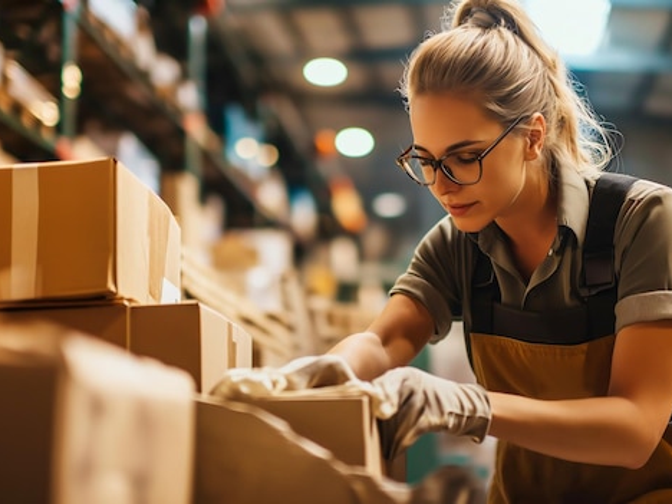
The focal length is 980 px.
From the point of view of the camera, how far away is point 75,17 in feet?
14.2

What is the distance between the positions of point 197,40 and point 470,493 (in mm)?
5699

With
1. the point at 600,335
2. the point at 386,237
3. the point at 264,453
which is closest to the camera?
the point at 264,453

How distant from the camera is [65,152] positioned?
13.5ft

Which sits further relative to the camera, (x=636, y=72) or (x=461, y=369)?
(x=636, y=72)

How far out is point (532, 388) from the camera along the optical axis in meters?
2.02

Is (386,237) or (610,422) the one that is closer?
(610,422)

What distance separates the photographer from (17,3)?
14.0 ft

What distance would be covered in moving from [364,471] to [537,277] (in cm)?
80

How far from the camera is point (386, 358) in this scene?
6.66 feet

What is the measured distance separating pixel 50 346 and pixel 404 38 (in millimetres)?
8947

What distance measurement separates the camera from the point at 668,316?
67.3 inches

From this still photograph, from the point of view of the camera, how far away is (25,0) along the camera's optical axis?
4.27 meters

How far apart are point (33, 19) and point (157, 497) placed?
354 cm

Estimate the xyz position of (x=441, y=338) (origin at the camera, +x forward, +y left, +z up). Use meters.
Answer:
(2.24, -0.24, -0.20)

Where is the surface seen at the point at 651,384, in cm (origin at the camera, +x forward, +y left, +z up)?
(168, -55, -23)

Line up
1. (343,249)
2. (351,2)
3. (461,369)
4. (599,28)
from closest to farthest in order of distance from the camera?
(461,369), (599,28), (351,2), (343,249)

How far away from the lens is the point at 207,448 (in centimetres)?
132

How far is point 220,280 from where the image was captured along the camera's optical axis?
4558 mm

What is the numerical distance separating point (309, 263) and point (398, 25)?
253 cm

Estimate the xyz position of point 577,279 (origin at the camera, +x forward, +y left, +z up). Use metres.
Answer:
(1.93, -0.48, -0.05)

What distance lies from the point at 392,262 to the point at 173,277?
38.6 ft

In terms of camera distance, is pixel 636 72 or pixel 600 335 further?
pixel 636 72
